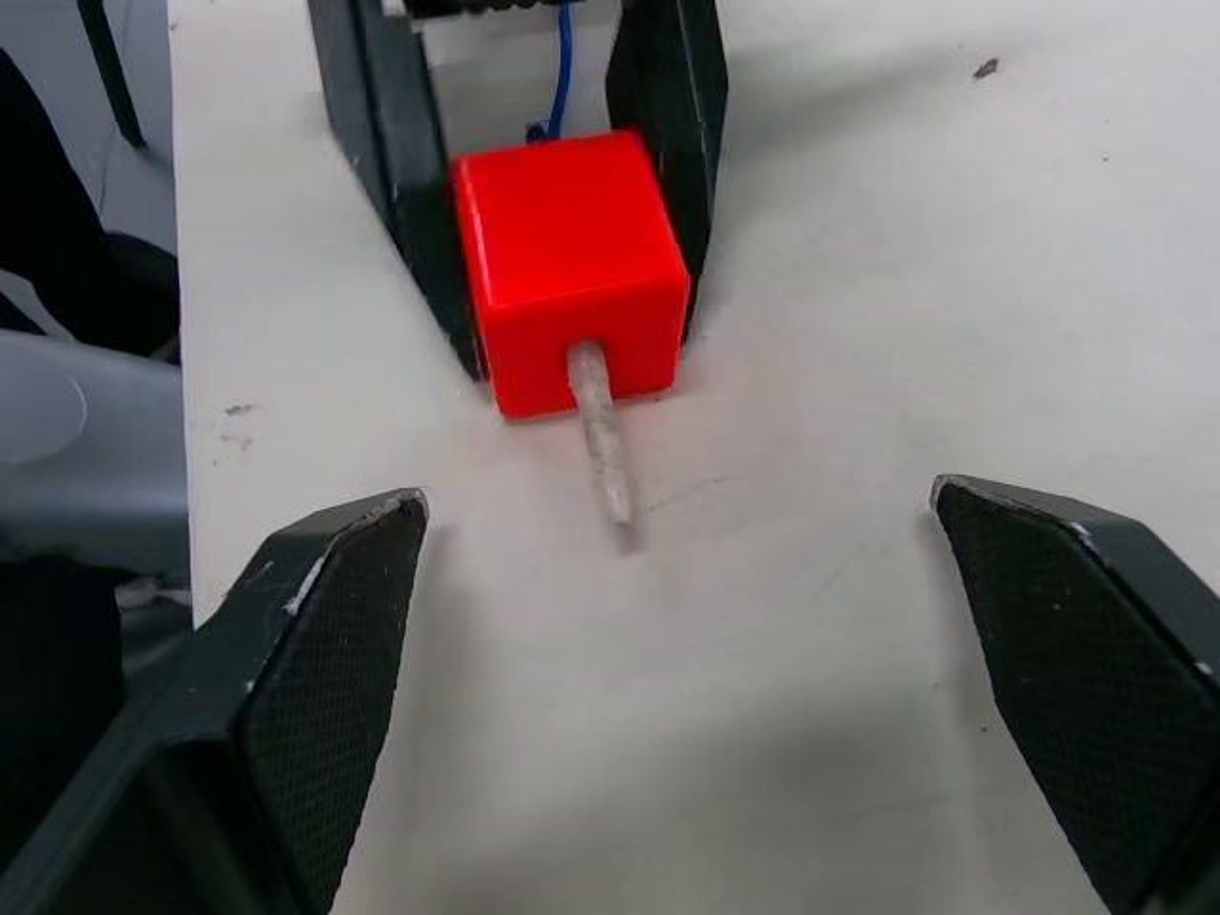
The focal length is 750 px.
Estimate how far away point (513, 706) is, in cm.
9.8
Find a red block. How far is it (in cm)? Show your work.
Pixel: (574, 258)
Edges: (472, 292), (680, 250)
Size in pixels = sqrt((680 - 472)^2 + (292 - 250)^2) = 212 px
Actual size ≈ 2.8 cm
Depth = focal length * actual size / size in pixels = 750 * 2.8 / 212 = 9.9 cm
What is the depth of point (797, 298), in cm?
12.5
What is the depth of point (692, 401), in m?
0.118
